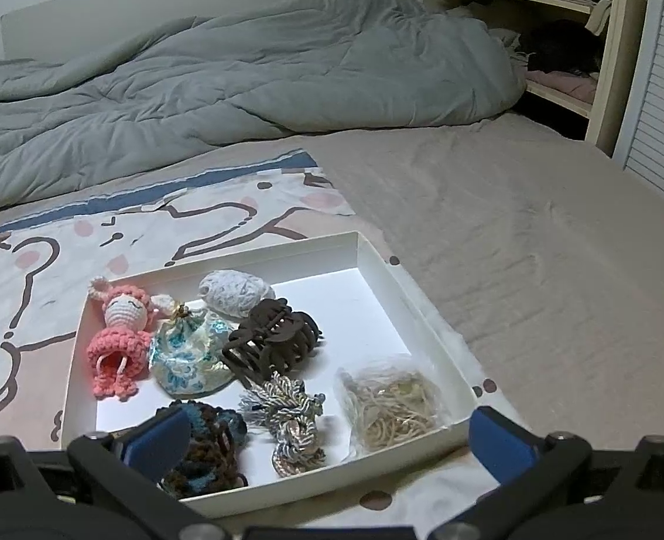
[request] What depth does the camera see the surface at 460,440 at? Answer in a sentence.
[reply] The surface at 460,440 sits about 30.0 cm away.
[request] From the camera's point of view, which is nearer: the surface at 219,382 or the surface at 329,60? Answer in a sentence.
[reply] The closer one is the surface at 219,382.
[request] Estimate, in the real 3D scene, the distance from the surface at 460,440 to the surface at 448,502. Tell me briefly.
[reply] About 4.9 cm.
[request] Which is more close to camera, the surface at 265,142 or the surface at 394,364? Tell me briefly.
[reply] The surface at 394,364, by the look of it.
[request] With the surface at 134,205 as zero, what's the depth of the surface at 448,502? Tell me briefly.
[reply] Approximately -39.2 cm.
